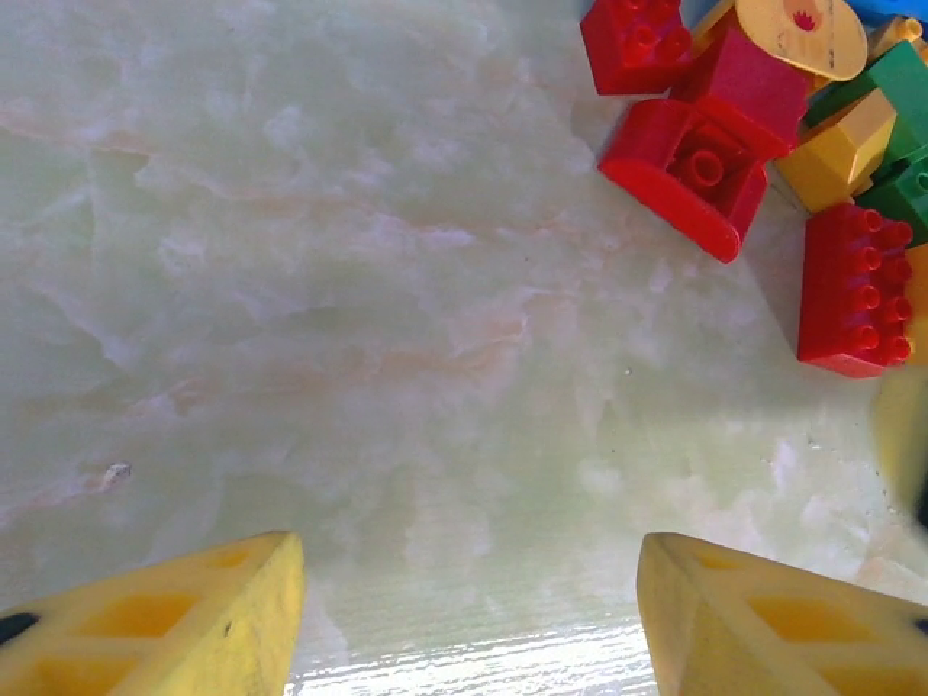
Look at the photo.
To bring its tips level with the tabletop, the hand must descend 3.3 inches.
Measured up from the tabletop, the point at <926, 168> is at 0.8 inches.
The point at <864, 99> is 1.2 inches above the tabletop.
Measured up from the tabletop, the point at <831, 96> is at 0.7 inches.
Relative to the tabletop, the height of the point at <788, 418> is 0.0 inches.
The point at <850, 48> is 1.2 inches above the tabletop.
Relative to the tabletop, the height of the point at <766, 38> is 1.2 inches.
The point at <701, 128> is 0.8 inches above the tabletop.
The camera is 7.0 inches above the tabletop.
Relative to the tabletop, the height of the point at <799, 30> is 1.2 inches.
